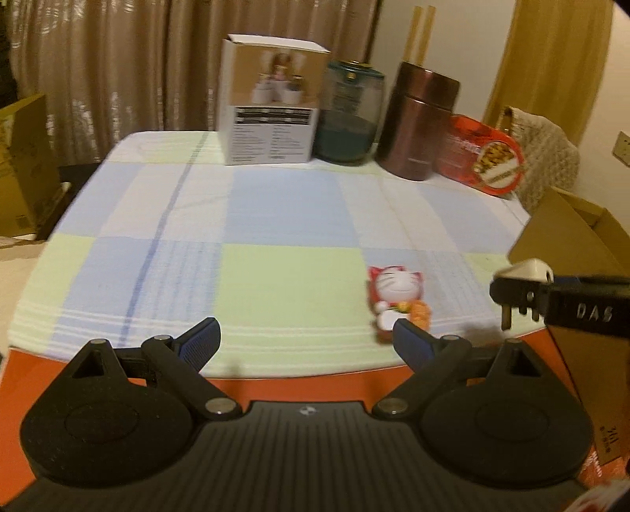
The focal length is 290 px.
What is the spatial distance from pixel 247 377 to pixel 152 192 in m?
0.262

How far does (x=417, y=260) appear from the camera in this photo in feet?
1.050

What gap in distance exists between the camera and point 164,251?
0.879ft

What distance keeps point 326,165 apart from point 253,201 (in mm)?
162

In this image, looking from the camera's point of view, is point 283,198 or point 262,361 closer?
point 262,361

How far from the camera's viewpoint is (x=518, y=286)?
153 mm

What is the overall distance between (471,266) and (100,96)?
5.004 feet

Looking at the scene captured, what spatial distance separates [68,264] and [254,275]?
0.199m

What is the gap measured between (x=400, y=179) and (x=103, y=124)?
1.385 m

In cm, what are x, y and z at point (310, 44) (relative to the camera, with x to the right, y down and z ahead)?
(0.5, -30.1, 35.5)

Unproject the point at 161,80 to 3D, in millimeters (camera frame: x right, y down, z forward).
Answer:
(-622, -729, 994)

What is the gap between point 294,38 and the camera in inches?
39.51

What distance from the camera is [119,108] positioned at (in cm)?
104.5

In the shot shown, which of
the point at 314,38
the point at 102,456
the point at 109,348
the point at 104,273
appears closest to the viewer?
the point at 102,456

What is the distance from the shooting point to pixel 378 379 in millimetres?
210

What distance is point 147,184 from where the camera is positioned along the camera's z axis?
344 mm

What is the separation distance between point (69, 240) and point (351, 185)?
38.0 centimetres

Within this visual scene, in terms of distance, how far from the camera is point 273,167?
0.422 meters

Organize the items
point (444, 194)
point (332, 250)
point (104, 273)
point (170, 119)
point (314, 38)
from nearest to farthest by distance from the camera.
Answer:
point (104, 273) < point (332, 250) < point (444, 194) < point (314, 38) < point (170, 119)

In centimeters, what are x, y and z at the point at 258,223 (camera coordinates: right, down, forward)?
(-5.5, -3.0, 32.3)

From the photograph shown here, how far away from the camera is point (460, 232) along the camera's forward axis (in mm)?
383

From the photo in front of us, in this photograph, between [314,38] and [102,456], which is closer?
[102,456]

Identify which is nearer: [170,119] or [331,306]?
[331,306]
